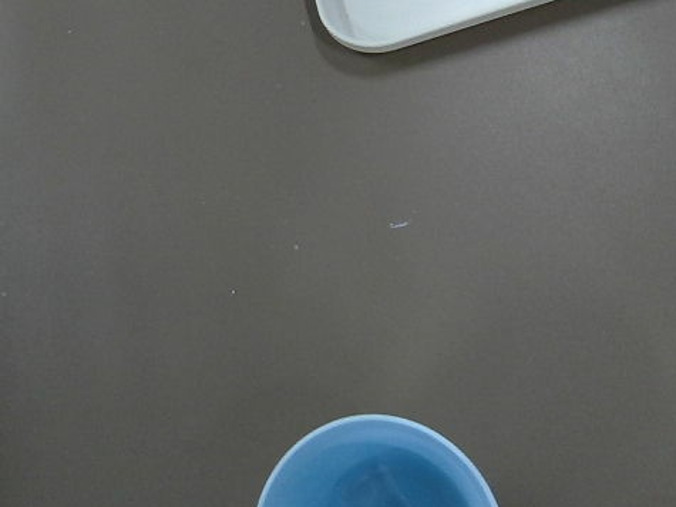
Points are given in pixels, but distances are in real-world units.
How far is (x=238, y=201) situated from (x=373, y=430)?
16.1 cm

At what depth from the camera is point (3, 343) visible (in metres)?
0.339

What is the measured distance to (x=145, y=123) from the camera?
1.210 ft

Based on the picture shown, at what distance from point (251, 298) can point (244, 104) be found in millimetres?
111

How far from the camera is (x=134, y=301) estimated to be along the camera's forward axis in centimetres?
33.4

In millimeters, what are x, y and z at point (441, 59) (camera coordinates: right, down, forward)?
(55, -103, 349)

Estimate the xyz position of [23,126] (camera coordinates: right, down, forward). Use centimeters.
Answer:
(-18.6, -7.5, 38.3)

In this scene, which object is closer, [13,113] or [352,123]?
[352,123]

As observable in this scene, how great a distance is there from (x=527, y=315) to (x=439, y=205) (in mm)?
67

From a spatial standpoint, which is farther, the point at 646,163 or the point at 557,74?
the point at 557,74

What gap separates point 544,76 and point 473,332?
13.8cm

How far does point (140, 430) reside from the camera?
31.1 cm

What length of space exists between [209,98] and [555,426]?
9.61 inches

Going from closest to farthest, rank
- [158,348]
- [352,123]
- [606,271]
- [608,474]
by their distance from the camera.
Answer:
[608,474], [606,271], [158,348], [352,123]

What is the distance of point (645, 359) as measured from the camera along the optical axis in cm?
28.3

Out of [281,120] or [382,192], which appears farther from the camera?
[281,120]

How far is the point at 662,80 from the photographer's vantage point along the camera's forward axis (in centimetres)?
32.3

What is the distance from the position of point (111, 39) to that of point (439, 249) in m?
0.239

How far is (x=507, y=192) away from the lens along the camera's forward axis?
31.8cm

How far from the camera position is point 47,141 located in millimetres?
376

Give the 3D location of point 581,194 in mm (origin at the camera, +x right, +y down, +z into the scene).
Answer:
(114, -28, 312)

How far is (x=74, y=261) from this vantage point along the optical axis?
0.348 m

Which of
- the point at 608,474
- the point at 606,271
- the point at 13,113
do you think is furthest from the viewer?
the point at 13,113
